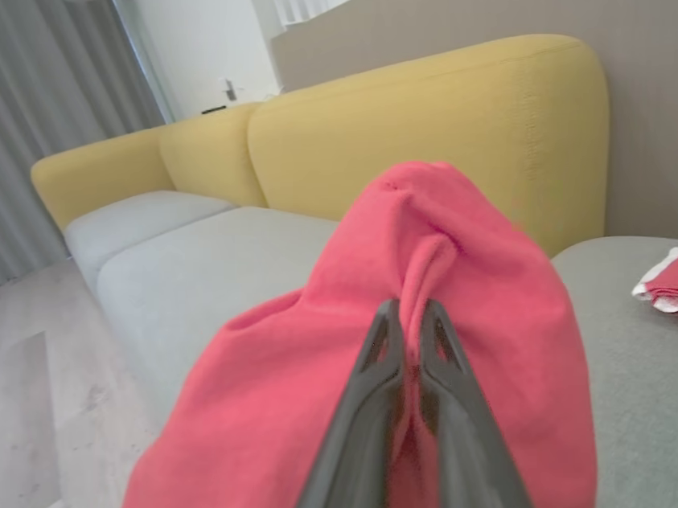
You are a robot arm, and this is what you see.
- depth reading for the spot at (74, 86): 2.95 m
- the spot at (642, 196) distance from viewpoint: 0.73 m
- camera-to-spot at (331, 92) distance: 1.05 m
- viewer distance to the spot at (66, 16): 2.87 m
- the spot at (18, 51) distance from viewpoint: 2.77 m
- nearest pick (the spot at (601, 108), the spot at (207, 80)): the spot at (601, 108)
